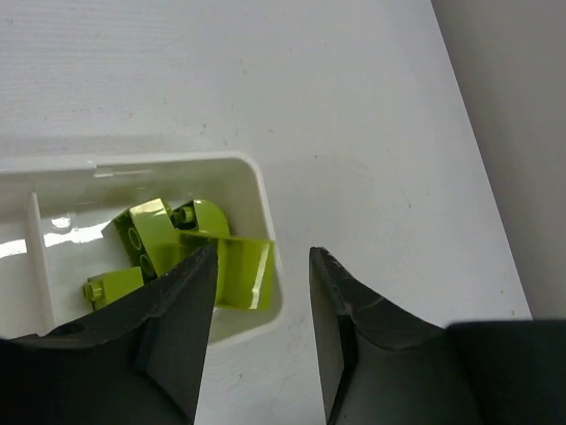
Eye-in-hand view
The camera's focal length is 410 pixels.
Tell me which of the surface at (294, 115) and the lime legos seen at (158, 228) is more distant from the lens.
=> the surface at (294, 115)
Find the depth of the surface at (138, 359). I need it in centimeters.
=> 6.8 cm
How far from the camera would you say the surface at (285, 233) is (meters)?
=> 0.307 m
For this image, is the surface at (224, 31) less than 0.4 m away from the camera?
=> yes
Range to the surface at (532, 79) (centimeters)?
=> 48.7 cm
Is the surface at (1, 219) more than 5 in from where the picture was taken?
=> yes
